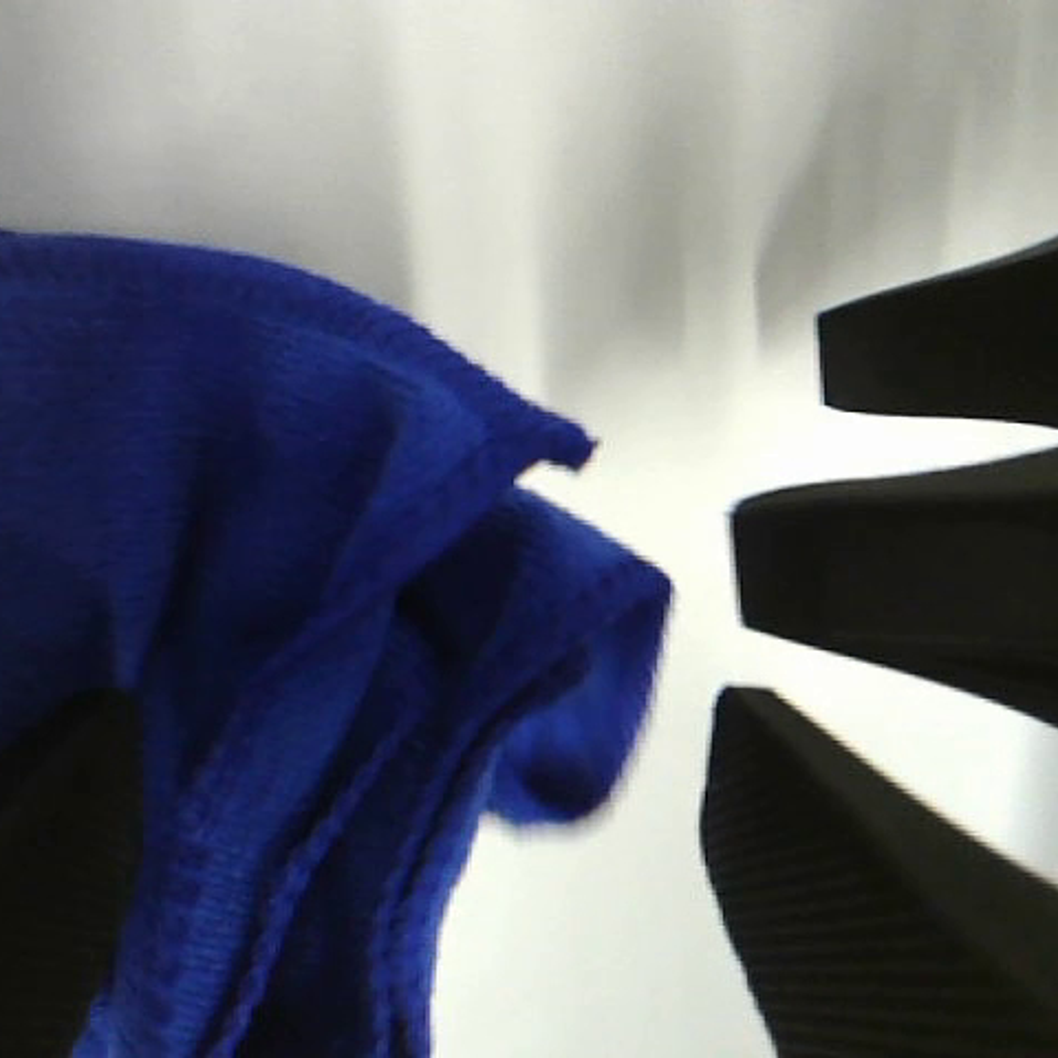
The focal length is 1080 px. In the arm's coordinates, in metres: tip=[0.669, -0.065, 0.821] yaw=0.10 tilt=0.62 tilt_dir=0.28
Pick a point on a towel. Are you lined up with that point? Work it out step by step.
Towel: pixel (54, 554)
Where the gripper would land if lowered straight down: (158, 577)
Error right in the picture ≈ -0.030 m
Error up in the picture ≈ 0.023 m
Picture right, in the arm's axes = (cos(yaw), sin(yaw)) = (cos(0.10), sin(0.10)) = (0.995, 0.100)
Picture up, in the arm's axes = (-sin(yaw), cos(yaw)) = (-0.100, 0.995)
Move = error right · picture right + error up · picture up = -0.030 · (0.995, 0.100) + 0.023 · (-0.100, 0.995) = (-0.032, 0.020) m
Goal = tip + move = (0.669, -0.065) + (-0.032, 0.020) = (0.637, -0.045) m
Length of the move = √((-0.032)² + 0.020²) = 0.038 m
Lined up (within 0.02 m)? 0.038 ≥ 0.02, so no
